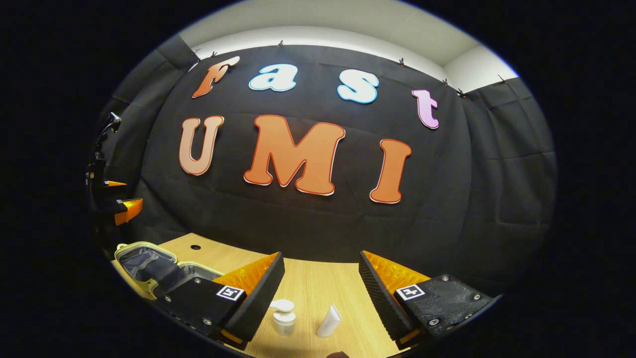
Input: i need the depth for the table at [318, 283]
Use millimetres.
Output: 495 millimetres from the camera.
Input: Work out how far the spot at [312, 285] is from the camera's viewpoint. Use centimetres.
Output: About 48.0 centimetres.
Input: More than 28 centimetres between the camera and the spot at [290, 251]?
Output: yes
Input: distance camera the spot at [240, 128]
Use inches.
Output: It's roughly 21.4 inches from the lens.
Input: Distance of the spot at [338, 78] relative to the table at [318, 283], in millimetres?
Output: About 960 millimetres, straight-line.
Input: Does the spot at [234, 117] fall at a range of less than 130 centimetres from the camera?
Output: yes
